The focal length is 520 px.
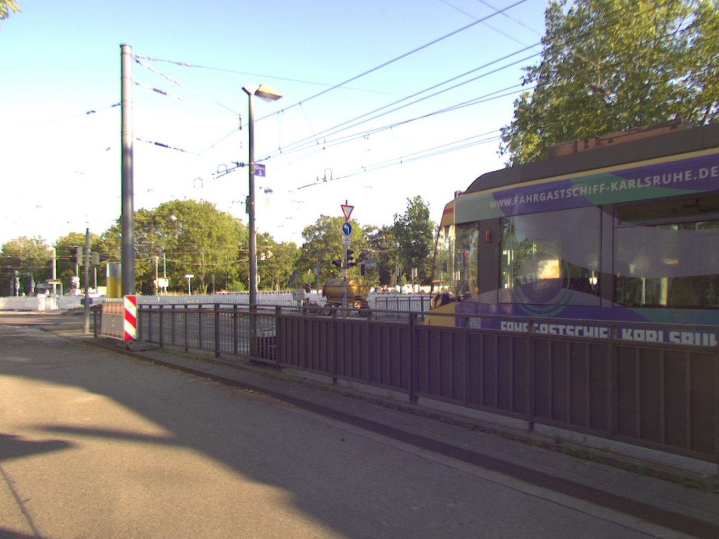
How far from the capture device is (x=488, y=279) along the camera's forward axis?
7.86 metres

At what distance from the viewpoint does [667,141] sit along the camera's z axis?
6.19 metres

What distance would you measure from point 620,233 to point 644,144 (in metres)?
1.11

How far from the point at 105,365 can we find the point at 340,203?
50.6 ft

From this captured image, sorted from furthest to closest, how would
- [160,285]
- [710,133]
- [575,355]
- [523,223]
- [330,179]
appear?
1. [160,285]
2. [330,179]
3. [523,223]
4. [710,133]
5. [575,355]

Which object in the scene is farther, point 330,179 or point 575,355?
point 330,179

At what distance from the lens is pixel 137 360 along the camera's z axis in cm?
1035

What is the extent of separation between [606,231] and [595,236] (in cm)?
15

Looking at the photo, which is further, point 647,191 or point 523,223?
point 523,223

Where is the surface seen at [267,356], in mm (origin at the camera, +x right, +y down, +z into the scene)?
(-1391, 1287, 7969)

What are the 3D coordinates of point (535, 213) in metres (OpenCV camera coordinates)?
(2.46, -0.76, 7.31)

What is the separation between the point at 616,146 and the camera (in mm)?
6673

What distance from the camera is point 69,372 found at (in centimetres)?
932

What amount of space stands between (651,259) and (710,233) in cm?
67

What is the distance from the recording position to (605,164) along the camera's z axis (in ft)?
22.1

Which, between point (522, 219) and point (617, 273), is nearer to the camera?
point (617, 273)

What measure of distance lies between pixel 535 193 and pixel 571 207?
56 centimetres

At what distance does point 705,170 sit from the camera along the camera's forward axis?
5662 millimetres

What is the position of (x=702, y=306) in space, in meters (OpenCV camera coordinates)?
(3.77, 0.40, 5.67)

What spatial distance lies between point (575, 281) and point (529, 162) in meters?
1.92

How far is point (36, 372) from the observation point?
372 inches

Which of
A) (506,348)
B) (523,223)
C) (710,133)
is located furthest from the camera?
(523,223)

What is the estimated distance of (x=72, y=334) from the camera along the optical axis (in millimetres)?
17816
